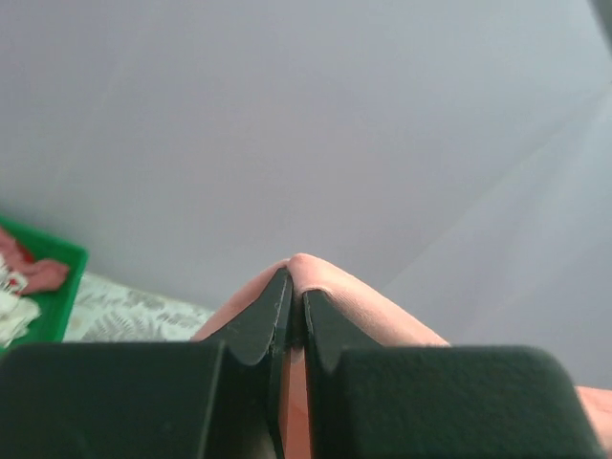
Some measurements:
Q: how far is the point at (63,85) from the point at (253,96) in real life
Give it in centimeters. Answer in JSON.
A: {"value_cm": 28.0}
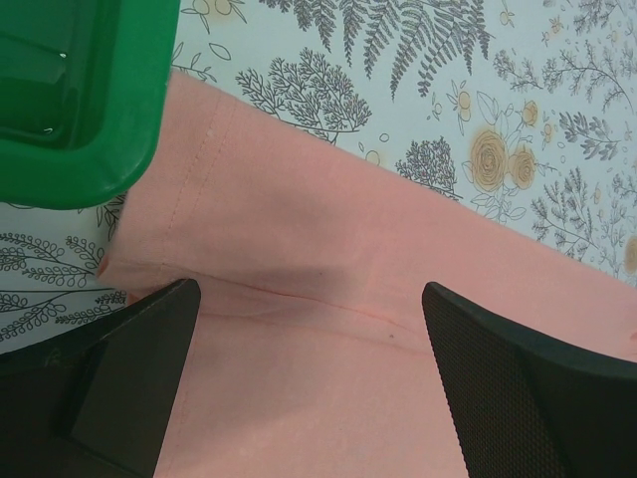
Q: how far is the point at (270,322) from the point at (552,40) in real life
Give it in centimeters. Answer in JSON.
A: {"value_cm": 28.3}
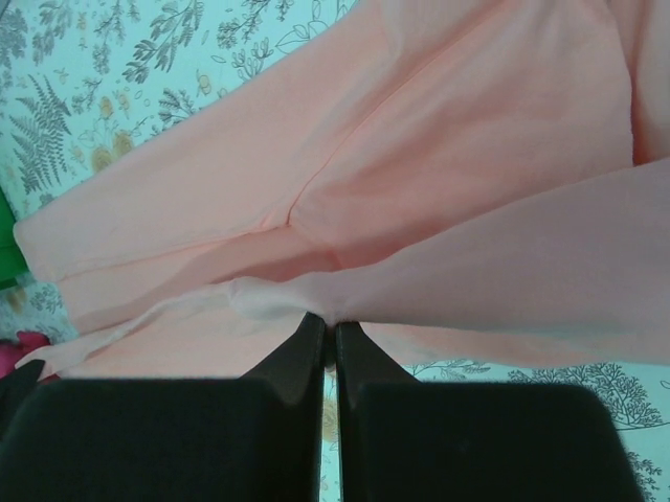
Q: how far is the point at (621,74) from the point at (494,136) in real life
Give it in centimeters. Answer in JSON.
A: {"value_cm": 5.9}
